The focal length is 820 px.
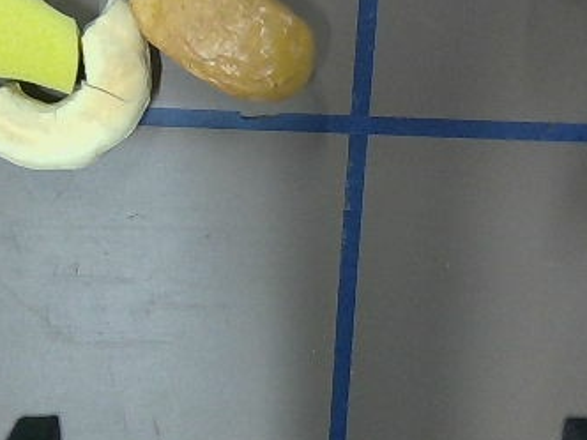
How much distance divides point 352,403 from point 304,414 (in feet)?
0.094

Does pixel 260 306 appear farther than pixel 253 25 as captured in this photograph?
Yes

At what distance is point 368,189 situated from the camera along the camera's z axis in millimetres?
461

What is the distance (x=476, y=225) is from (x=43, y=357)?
25.8 cm

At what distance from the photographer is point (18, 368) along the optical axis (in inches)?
18.32

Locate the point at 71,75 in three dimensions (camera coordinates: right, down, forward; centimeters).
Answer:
(-11.6, -7.6, 42.4)

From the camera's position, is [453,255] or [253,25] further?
[453,255]

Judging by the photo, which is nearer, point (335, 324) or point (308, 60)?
point (308, 60)

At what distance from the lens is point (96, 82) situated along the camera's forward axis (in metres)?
0.425

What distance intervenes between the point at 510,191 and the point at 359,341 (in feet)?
0.391

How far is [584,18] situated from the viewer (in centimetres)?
44.5

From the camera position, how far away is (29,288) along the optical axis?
459 mm

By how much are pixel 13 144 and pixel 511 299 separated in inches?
11.29

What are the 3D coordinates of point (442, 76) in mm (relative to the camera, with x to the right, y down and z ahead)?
(81, -78, 449)

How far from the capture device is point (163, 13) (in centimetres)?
40.4

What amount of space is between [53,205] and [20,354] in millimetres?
89

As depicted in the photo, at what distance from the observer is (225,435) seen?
48.1cm

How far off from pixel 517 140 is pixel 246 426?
0.224 meters

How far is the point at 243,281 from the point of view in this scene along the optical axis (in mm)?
466

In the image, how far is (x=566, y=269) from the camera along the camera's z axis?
1.519 ft

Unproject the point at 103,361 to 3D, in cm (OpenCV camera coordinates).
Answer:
(-11.0, 8.2, 46.7)
